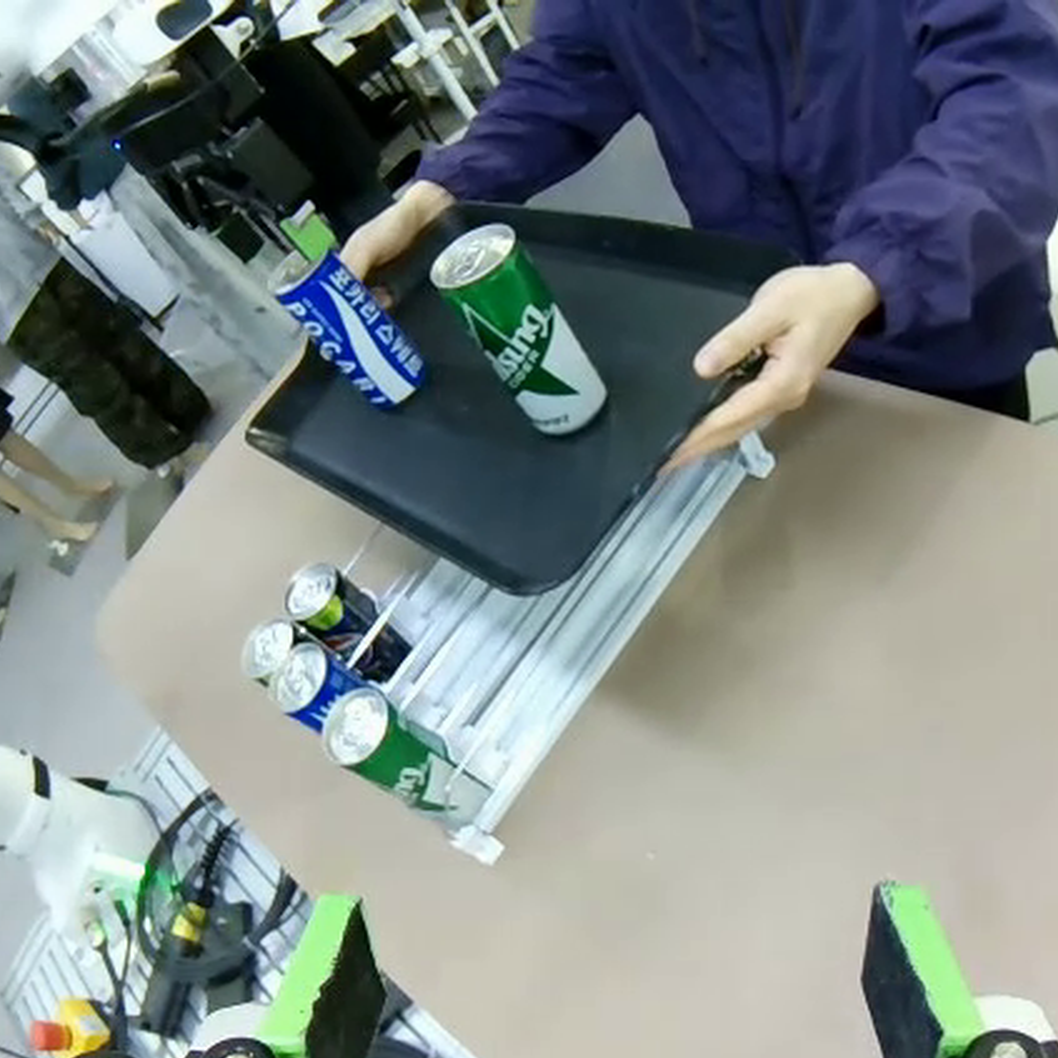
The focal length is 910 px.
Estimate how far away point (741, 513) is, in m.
0.700
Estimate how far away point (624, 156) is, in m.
2.761
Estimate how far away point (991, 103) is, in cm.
52.1
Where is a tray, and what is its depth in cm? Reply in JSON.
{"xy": [453, 468], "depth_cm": 59.9}
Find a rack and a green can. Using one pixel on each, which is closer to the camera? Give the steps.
Rack: at (498, 674), depth ≈ 70.6 cm
Green can: at (371, 739), depth ≈ 54.4 cm
Depths: 54.4 < 70.6
Closer: green can
